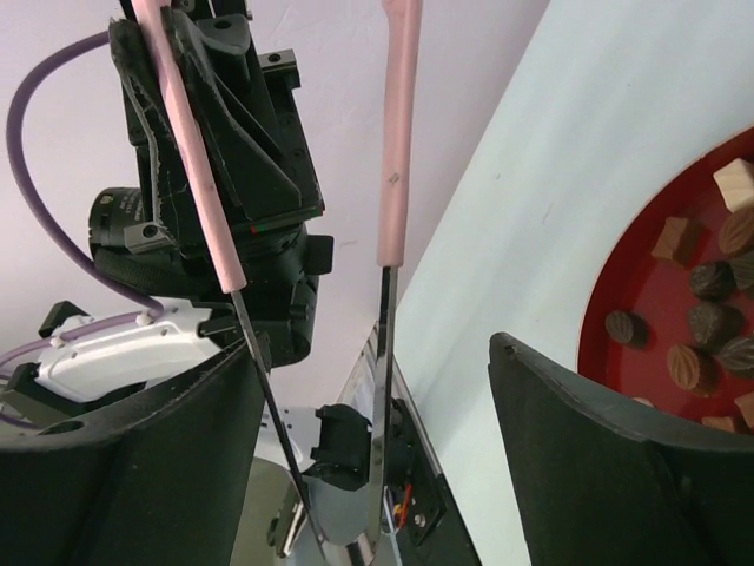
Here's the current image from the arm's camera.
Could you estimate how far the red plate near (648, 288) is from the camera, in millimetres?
362
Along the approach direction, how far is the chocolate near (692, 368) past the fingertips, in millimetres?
65
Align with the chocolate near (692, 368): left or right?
right
